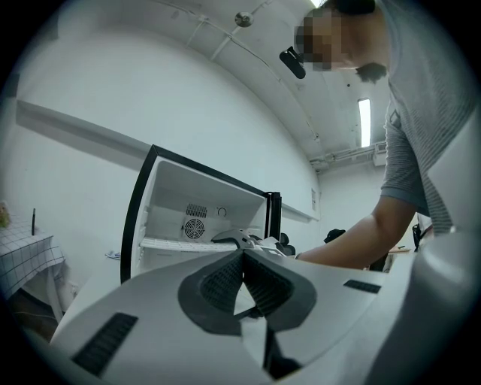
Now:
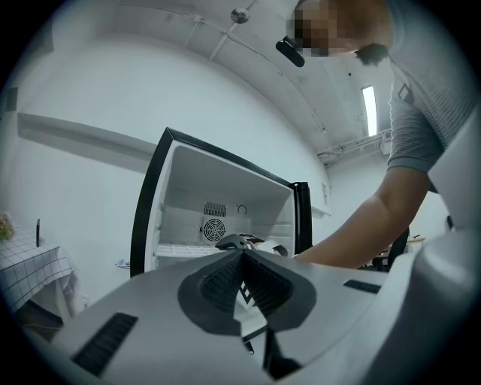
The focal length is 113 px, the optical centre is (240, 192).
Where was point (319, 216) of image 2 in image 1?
[307, 221]
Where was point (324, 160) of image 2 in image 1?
[316, 167]
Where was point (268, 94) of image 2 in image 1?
[265, 99]
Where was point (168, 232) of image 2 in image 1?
[153, 228]
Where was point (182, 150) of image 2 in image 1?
[165, 164]
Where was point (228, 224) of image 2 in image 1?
[207, 224]
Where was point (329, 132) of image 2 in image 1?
[322, 140]
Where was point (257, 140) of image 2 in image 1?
[248, 145]
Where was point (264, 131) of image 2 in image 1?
[257, 135]
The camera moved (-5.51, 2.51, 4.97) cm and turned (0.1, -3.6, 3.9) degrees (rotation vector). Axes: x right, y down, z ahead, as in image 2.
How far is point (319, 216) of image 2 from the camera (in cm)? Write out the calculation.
In image 1: (307, 221)
Lens distortion: too large to triangulate
Estimated depth ≈ 230.8 cm
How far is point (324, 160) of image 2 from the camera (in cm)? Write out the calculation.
In image 1: (316, 167)
Lens distortion: too large to triangulate
Estimated depth ≈ 294.9 cm
